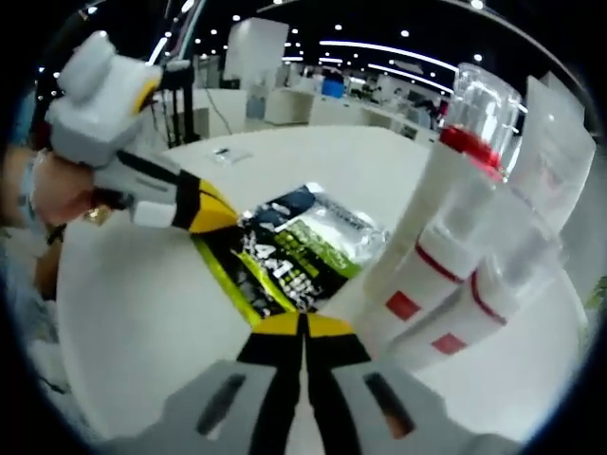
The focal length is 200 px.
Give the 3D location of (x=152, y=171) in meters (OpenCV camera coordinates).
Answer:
(-0.116, -0.042, 0.115)

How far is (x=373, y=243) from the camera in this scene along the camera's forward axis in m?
0.198

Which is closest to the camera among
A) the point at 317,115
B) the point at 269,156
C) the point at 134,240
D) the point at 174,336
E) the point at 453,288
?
the point at 453,288

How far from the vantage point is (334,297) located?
0.142 metres

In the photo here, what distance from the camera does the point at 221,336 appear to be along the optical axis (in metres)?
0.106

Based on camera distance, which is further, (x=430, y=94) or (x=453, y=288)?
(x=430, y=94)

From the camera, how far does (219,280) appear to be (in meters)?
0.136

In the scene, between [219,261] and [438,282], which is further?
[219,261]

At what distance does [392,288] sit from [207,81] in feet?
16.807

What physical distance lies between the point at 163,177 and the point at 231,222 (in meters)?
0.074

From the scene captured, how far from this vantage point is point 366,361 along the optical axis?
0.209ft

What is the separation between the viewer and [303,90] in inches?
105.10

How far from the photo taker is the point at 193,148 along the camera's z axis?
32.3 centimetres

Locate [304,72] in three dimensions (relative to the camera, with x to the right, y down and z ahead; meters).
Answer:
(0.018, -3.879, 3.916)

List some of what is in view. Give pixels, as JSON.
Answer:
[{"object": "small clear sachet", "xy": [228, 153]}]

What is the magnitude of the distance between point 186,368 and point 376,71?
19.697 ft

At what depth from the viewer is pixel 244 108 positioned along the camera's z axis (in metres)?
1.721

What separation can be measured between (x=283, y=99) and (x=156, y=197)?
138.51 inches
